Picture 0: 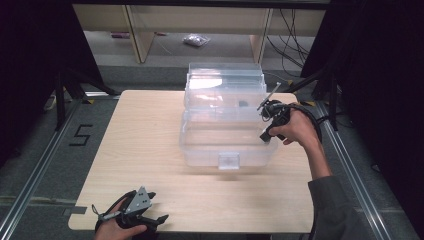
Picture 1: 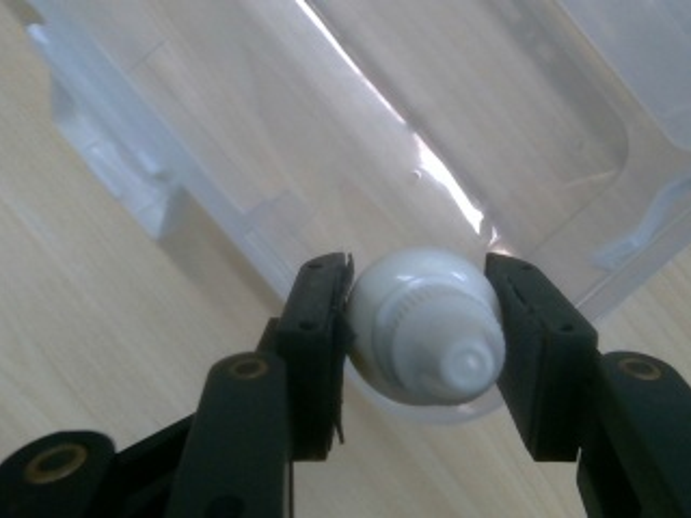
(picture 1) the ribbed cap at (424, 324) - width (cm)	3
